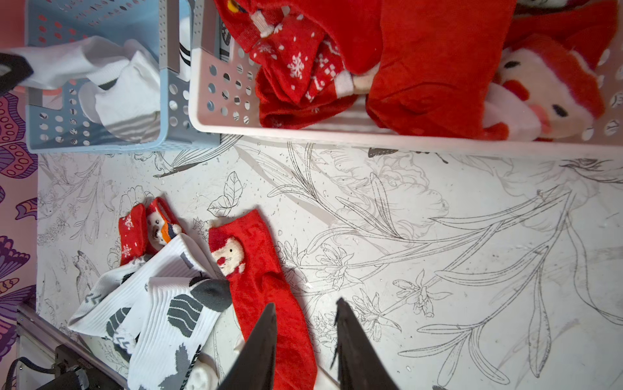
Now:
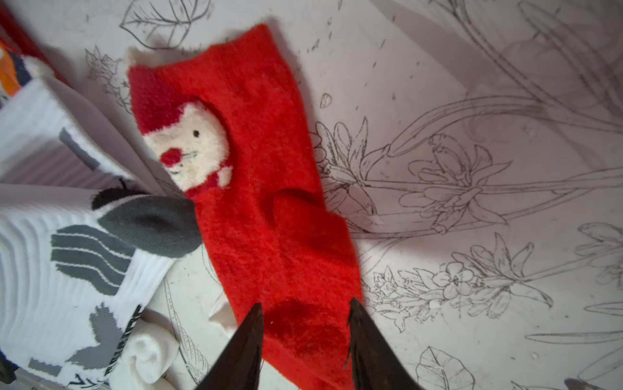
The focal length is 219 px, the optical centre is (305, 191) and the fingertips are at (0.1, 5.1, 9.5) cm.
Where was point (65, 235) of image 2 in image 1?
[176, 300]
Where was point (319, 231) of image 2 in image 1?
[281, 291]
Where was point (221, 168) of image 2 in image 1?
[240, 264]
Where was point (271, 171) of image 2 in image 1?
[260, 264]
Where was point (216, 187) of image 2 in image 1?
[238, 273]
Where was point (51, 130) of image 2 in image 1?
[178, 253]
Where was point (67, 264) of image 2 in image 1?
[172, 317]
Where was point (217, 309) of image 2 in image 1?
[238, 344]
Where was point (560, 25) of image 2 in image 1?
[350, 203]
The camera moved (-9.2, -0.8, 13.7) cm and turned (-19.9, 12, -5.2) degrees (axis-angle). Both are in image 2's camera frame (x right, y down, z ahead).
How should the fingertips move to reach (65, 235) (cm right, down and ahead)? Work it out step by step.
Same point in image 1: (176, 300)
Lens distortion: small
Without the rotation = (176, 300) rotated by (19.9, -12, 5.2) degrees = (116, 211)
Disparity in x = 116 - 65 = 51 px
Pixels from centre = 116 - 305 = -189 px
Depth = (focal length * move right - pixels from centre * move ahead) / disparity = (219 * (-9.2) - (-189) * 13.7) / 51 = (-2014.8 - (-2589.3)) / 51 = 574.5 / 51 = 11.3 cm
Right of the camera = (x - centre x) * depth / focal length = (65 - 305) * 11.3 / 219 = -12.4 cm
Down from the camera = (y - centre y) * depth / focal length = (235 - 191) * 11.3 / 219 = 2.3 cm
Offset = (right, down, depth) - fingertips = (-12.4, 2.3, 11.3) - (0.1, 5.1, 9.5) = (-12.5, -2.8, 1.8) cm
Between the fingers? no
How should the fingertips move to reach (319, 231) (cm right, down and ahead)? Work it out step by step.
Same point in image 1: (281, 291)
Lens distortion: small
Without the rotation = (281, 291) rotated by (19.9, -12, 5.2) degrees = (231, 207)
Disparity in x = 231 - 319 = -88 px
Pixels from centre = 231 - 305 = -74 px
Depth = (focal length * move right - pixels from centre * move ahead) / disparity = (219 * (-9.2) - (-74) * 13.7) / (-88) = (-2014.8 - (-1013.8)) / (-88) = -1001 / (-88) = 11.4 cm
Right of the camera ≈ 0.7 cm
Down from the camera ≈ 1.9 cm
Offset = (right, down, depth) - fingertips = (0.7, 1.9, 11.4) - (0.1, 5.1, 9.5) = (0.6, -3.2, 1.9) cm
Between the fingers? no
